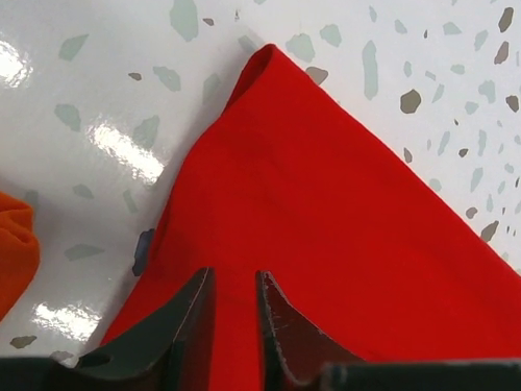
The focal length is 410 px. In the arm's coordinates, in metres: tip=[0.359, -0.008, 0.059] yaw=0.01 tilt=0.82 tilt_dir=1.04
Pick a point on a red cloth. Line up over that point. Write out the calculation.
Red cloth: at (288, 191)
Going straight down, the gripper lands at: (189, 249)
Gap right in the picture ~ 0.053 m
Gap up in the picture ~ 0.024 m
Picture right, in the arm's axes = (cos(yaw), sin(yaw)) = (cos(0.01), sin(0.01)) = (1.000, 0.010)
Picture up, in the arm's axes = (-sin(yaw), cos(yaw)) = (-0.010, 1.000)
Move = gap right * picture right + gap up * picture up = 0.053 * (1.000, 0.010) + 0.024 * (-0.010, 1.000) = (0.053, 0.025) m
Target = tip + move = (0.359, -0.008) + (0.053, 0.025) = (0.412, 0.017) m
Distance to move = sqrt(0.053**2 + 0.025**2) = 0.059 m
Lined up before moving (within 0.02 m)? 0.059 >= 0.02, so no
